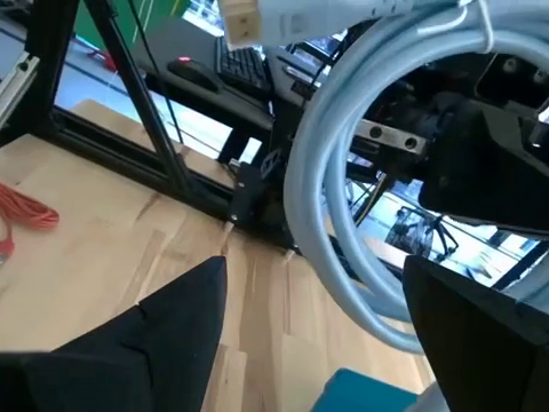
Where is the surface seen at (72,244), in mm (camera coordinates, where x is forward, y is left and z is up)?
(406, 219, -41)

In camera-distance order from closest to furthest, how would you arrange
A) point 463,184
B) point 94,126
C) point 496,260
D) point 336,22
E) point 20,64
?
point 336,22, point 463,184, point 20,64, point 94,126, point 496,260

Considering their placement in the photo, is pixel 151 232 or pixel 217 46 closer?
pixel 151 232

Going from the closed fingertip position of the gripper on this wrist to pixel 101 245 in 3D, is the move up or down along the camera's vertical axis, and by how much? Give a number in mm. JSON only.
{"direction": "down", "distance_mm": 26}

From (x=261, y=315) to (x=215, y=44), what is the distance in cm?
98.4

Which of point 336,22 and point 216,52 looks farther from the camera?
point 216,52

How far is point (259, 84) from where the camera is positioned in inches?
38.11

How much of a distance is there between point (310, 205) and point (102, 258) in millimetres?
356

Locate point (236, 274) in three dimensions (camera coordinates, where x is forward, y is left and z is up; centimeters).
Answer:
(49.9, 5.1, -9.1)

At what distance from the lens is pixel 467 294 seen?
0.08 meters

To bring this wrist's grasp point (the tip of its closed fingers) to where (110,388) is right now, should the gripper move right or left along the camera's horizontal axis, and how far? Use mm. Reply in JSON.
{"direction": "left", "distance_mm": 35}

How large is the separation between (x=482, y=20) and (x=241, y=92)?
863 mm

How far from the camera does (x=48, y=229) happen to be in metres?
0.41

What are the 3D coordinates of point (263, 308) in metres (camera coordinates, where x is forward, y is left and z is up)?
(0.472, 0.013, -0.130)

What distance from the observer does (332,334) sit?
49.5 centimetres

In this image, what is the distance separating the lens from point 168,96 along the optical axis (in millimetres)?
805

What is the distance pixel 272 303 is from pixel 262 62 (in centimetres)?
88.2

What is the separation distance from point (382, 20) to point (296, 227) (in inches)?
2.79

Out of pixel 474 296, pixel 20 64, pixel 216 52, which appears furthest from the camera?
pixel 216 52

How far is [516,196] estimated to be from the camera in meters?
0.15

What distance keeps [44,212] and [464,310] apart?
17.20 inches

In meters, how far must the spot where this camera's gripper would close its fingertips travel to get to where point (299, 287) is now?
0.44

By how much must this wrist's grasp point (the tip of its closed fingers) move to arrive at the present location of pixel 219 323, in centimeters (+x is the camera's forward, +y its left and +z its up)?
(-1.2, 2.8, -1.2)

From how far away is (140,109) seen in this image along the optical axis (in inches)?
19.49

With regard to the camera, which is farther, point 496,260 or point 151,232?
point 496,260

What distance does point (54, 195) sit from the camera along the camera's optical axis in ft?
1.48

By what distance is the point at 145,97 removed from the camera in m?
0.49
